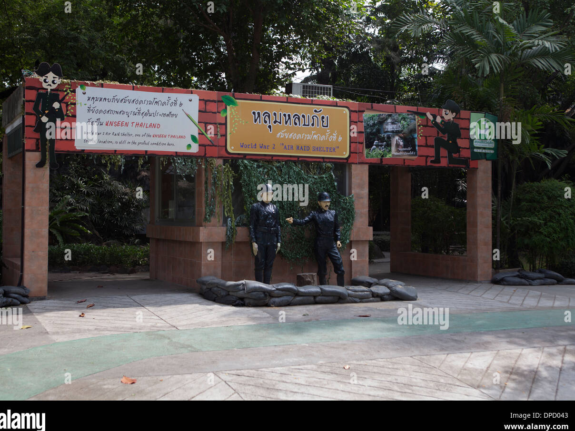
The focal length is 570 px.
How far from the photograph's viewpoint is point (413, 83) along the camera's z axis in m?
24.2

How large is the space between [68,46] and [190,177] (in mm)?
7612

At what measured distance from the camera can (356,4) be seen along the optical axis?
19145 millimetres

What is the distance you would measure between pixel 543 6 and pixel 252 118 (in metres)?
11.8

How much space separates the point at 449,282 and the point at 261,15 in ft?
31.9

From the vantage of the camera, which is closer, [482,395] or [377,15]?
[482,395]

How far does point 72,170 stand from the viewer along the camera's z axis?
19.0 meters

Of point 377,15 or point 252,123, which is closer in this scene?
point 252,123

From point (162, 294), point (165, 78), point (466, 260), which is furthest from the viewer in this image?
point (165, 78)

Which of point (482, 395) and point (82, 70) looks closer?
point (482, 395)

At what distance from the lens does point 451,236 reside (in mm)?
13752

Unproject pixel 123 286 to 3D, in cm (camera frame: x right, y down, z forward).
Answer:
(-325, 141, 1131)

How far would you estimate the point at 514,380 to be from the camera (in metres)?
5.07

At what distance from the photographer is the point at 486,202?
41.7 feet

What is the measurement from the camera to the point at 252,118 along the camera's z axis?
10.6 m

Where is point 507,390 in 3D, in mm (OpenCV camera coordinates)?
(1832, 1460, 4789)

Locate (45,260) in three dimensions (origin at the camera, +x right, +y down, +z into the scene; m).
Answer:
(-3.91, 0.74, 9.24)

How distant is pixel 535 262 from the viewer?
1375cm

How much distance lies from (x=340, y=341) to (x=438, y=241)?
810cm

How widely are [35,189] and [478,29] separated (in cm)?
978

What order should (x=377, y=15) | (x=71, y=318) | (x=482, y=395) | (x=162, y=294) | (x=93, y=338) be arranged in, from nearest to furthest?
(x=482, y=395)
(x=93, y=338)
(x=71, y=318)
(x=162, y=294)
(x=377, y=15)

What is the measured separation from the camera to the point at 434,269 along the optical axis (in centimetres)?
1368
